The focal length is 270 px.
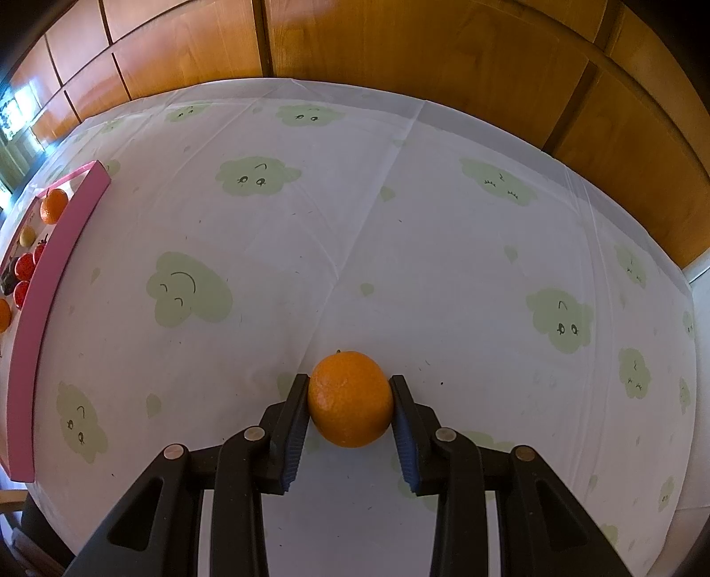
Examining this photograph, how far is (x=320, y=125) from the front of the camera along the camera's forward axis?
0.195 metres

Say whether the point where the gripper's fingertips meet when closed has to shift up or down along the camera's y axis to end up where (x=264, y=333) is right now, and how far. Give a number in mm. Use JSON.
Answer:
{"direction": "up", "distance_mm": 25}

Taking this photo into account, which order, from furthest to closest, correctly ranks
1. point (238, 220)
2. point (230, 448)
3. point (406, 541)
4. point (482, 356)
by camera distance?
point (238, 220), point (482, 356), point (406, 541), point (230, 448)

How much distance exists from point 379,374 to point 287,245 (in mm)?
90

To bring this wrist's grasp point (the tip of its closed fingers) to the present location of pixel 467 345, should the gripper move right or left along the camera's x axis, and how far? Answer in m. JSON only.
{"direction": "right", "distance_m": 0.060}

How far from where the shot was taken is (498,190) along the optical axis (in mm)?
176

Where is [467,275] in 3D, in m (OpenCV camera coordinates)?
(0.068, -0.020, 0.146)

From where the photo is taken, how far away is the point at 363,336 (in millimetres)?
131

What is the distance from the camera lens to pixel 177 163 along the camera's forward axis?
0.581ft

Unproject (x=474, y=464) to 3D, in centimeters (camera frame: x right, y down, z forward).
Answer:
(3.5, 4.3, 6.1)

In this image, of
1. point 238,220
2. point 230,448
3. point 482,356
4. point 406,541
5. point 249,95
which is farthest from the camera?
point 249,95

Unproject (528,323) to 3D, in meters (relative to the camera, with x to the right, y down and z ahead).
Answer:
(0.107, 0.008, 0.137)

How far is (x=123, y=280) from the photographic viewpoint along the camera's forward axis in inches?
5.34

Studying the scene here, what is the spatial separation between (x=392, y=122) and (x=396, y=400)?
0.752 ft

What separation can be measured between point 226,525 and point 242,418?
0.076 m

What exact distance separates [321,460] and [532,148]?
0.339 m

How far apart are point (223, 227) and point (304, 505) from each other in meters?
0.161

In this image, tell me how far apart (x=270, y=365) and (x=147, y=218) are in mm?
153

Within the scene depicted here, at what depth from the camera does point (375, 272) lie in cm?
14.4

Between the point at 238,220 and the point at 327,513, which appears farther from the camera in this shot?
the point at 238,220

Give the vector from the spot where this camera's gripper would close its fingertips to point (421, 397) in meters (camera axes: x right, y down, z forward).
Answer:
(0.033, 0.005, -0.008)

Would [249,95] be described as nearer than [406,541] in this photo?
No

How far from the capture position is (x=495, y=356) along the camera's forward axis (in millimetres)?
130

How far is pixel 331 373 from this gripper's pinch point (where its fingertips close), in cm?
3.3

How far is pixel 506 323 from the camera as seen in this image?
0.448ft

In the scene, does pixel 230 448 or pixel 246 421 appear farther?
pixel 246 421

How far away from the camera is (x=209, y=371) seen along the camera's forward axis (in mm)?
121
